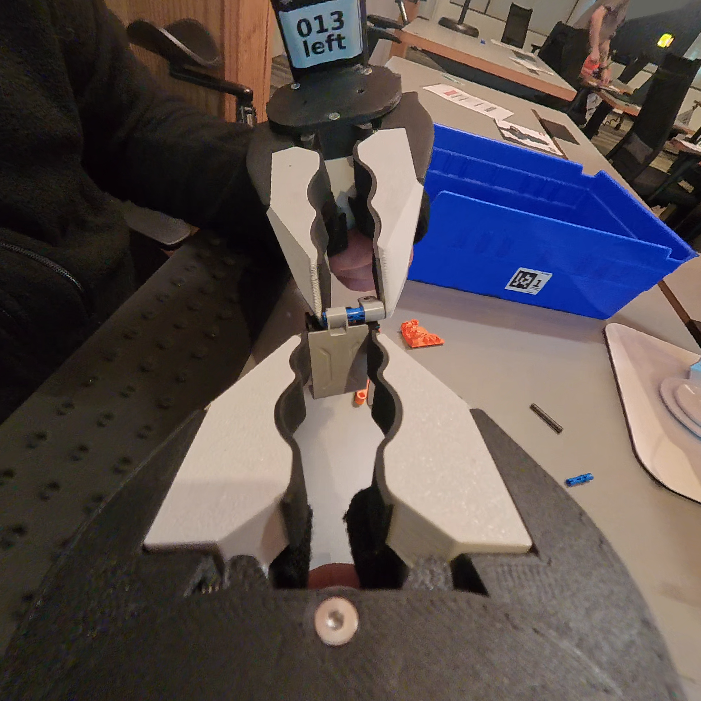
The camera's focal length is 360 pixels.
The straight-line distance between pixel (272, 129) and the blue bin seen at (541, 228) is 269 mm.
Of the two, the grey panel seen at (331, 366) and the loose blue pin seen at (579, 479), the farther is the loose blue pin.
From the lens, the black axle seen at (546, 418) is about 314 mm away.
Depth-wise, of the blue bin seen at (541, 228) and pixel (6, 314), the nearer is pixel (6, 314).
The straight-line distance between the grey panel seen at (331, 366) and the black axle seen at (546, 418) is 249 mm.
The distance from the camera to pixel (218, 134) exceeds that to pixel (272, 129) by 120 mm.
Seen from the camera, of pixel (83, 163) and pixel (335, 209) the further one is pixel (83, 163).
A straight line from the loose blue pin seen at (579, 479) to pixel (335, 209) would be 263 mm long.
